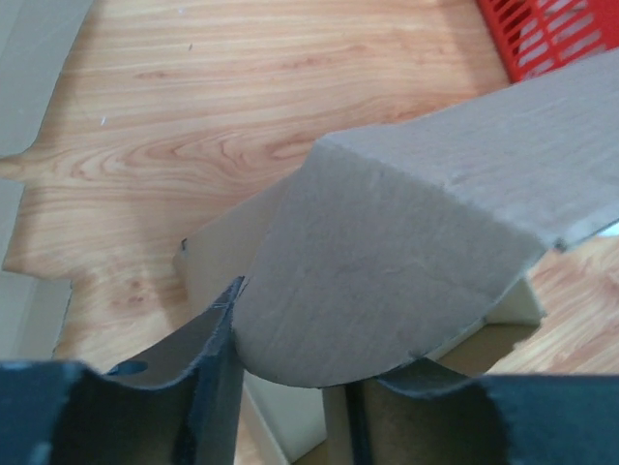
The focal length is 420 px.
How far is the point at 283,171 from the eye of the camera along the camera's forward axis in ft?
1.215

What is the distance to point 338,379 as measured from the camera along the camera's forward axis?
0.083 m

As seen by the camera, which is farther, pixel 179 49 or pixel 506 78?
pixel 506 78

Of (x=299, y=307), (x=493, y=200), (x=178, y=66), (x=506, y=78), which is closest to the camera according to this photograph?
(x=493, y=200)

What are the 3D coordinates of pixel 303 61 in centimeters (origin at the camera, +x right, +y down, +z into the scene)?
(-0.7, -16.5, 40.4)

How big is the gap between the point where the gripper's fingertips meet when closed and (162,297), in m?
0.188

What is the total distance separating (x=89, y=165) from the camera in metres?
0.303

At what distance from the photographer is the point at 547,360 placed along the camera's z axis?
0.455m

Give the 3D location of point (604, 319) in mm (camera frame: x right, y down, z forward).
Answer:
(348, 103, 508)

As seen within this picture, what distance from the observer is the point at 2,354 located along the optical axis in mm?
253

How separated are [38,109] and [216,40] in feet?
0.557

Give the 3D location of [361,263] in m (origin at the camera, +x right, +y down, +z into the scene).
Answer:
(0.010, 0.006, 0.084)

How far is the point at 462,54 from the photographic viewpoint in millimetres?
502

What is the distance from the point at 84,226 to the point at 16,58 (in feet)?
0.423

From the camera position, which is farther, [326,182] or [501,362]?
[501,362]

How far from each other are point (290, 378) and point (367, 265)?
0.032 metres

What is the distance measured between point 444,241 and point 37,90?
29.9 cm

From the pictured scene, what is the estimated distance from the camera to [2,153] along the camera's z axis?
0.255 meters

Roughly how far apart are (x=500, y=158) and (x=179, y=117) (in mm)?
304

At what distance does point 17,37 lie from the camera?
0.964 feet

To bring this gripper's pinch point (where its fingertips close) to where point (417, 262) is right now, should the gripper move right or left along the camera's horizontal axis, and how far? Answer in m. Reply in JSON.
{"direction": "right", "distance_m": 0.029}

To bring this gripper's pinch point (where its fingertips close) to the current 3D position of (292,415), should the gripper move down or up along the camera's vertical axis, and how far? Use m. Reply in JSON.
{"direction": "down", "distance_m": 0.122}

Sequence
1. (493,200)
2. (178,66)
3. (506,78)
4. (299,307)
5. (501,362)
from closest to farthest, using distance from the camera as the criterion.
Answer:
(493,200), (299,307), (178,66), (501,362), (506,78)

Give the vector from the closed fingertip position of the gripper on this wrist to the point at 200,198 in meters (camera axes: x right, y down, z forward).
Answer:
(-0.079, -0.047, 0.185)

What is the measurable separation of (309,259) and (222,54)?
0.332 meters

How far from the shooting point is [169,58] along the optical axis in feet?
1.140

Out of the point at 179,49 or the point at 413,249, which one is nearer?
the point at 413,249
